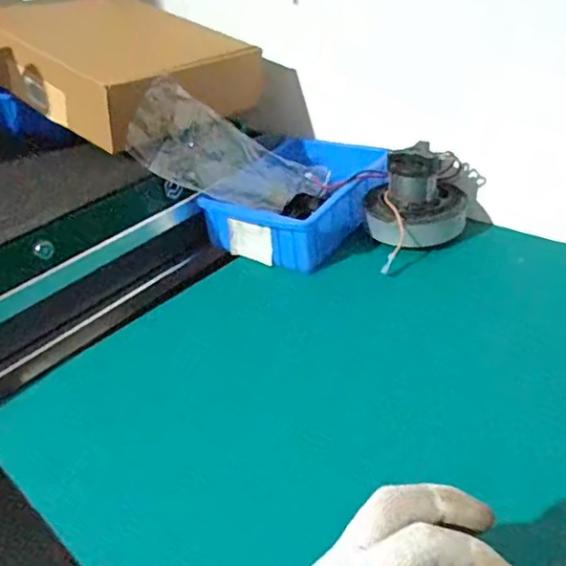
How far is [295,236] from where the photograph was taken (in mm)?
651

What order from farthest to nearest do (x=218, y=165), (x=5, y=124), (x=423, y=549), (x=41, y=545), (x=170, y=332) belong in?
(x=41, y=545) > (x=5, y=124) > (x=218, y=165) > (x=170, y=332) > (x=423, y=549)

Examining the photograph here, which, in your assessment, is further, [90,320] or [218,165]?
[218,165]

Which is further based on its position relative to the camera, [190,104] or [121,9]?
[121,9]

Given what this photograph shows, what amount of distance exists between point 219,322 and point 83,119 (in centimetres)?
33.6

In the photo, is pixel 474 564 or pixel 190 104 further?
pixel 190 104

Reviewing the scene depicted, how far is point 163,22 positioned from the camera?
3.329ft

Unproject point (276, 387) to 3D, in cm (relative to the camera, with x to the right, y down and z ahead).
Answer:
(-0.8, 13.0, 69.4)

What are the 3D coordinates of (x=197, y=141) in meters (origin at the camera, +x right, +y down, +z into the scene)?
(-0.108, -0.177, 0.701)

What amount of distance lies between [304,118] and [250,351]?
0.395m

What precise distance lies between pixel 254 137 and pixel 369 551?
623 mm

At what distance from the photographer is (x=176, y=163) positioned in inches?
26.97

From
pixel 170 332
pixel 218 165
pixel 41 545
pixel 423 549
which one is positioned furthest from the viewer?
pixel 41 545

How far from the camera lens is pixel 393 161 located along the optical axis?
68.4 centimetres

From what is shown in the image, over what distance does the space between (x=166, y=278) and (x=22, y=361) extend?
0.196m

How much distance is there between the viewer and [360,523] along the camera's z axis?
0.259m

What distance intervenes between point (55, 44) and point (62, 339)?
17.52 inches

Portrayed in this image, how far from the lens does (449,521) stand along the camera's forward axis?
10.22 inches

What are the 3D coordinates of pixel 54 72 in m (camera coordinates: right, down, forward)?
(-0.296, -0.272, 0.720)

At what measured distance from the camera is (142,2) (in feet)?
3.454

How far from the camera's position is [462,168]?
0.715 m

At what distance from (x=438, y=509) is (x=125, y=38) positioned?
35.68 inches

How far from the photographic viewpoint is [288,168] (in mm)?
816
